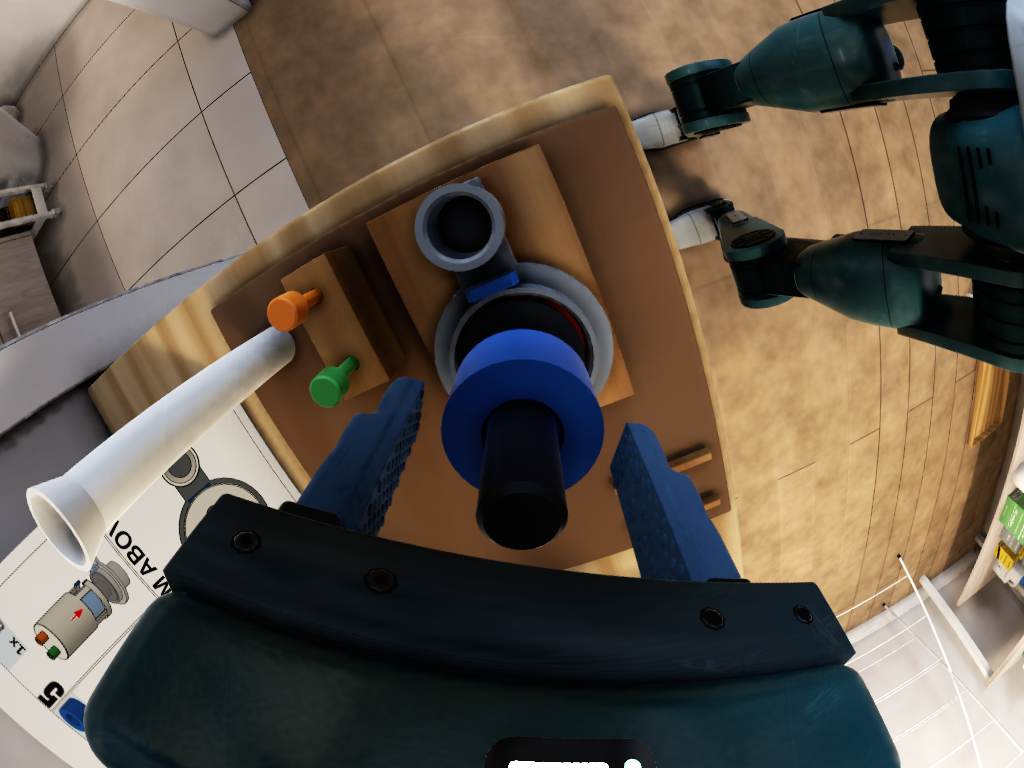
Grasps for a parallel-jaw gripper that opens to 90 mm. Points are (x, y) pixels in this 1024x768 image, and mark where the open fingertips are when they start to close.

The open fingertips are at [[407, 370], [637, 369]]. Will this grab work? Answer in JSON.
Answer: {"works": false, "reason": "slips"}

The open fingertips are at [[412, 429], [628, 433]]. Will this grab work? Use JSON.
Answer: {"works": true}

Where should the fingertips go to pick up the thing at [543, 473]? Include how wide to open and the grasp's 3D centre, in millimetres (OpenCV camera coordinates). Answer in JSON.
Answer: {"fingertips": [[432, 420], [610, 465]], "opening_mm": 56, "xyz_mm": [4, 18, 131]}

